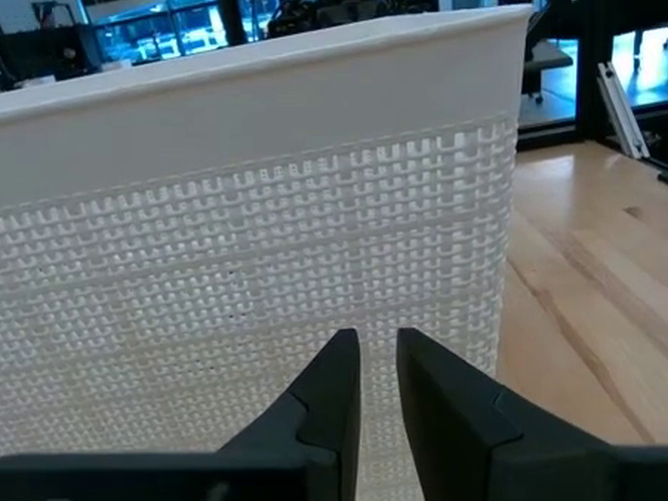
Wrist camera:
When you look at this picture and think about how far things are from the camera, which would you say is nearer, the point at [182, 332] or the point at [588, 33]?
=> point at [182, 332]
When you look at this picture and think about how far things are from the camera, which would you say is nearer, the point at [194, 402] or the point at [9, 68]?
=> point at [194, 402]
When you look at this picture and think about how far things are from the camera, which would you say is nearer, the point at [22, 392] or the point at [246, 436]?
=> point at [246, 436]
